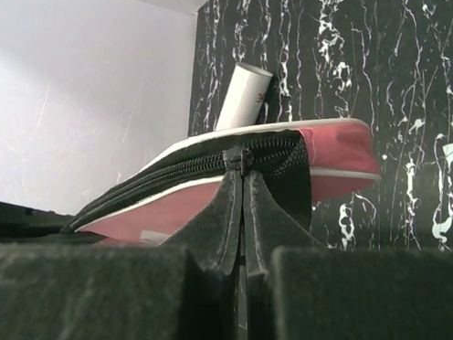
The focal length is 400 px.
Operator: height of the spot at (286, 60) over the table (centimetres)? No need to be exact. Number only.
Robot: 0
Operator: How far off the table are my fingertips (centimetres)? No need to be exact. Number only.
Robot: 29
